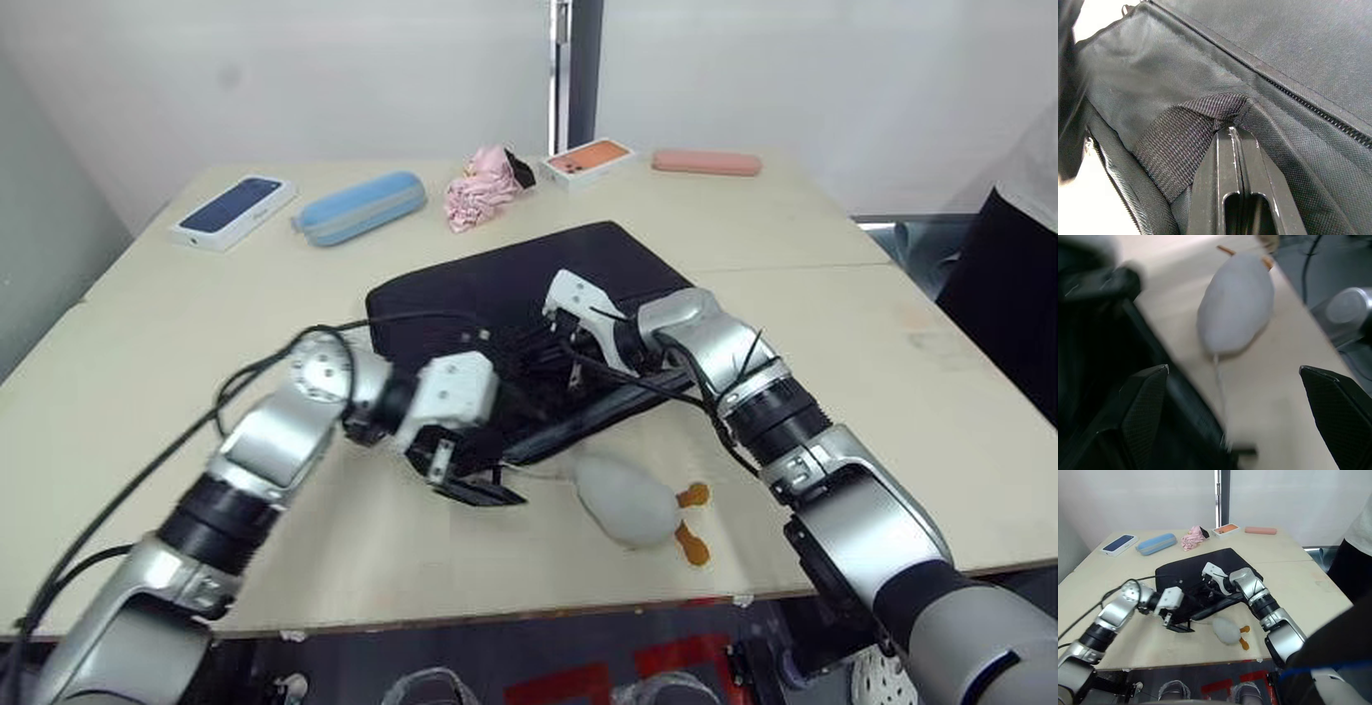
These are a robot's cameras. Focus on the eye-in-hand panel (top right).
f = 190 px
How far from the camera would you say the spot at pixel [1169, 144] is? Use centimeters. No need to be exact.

10 cm.

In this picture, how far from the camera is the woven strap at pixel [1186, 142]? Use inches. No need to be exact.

4 in.

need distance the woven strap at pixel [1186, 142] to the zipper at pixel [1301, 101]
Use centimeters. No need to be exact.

6 cm.

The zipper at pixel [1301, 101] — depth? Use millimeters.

94 mm.

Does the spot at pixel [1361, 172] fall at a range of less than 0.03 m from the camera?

No.

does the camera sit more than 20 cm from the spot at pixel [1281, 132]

No.

